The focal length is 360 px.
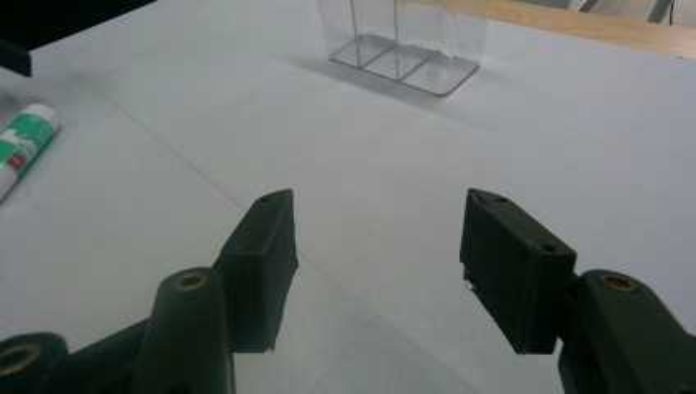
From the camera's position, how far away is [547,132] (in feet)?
0.763

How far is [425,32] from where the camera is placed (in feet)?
0.796

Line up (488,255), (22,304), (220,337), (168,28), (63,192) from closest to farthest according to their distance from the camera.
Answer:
1. (220,337)
2. (488,255)
3. (22,304)
4. (63,192)
5. (168,28)

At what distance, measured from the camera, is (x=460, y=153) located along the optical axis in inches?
9.03

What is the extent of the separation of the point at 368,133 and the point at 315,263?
108 millimetres

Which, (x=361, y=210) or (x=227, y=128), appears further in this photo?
(x=227, y=128)

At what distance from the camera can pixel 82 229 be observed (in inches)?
8.98

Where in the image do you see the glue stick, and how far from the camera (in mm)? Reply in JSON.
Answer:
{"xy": [23, 143], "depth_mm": 272}

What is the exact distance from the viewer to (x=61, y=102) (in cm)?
34.5

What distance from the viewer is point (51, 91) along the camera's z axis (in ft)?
1.193

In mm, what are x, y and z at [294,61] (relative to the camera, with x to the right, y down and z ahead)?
(-50, -129, 339)

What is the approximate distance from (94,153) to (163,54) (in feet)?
0.531

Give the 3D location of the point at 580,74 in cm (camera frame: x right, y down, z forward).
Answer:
(17.7, -9.3, 27.0)

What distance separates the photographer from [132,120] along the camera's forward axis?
1.014 feet

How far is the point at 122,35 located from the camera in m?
0.441

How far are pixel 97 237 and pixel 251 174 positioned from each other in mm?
102

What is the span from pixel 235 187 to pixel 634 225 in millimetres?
227

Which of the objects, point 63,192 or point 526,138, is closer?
point 526,138
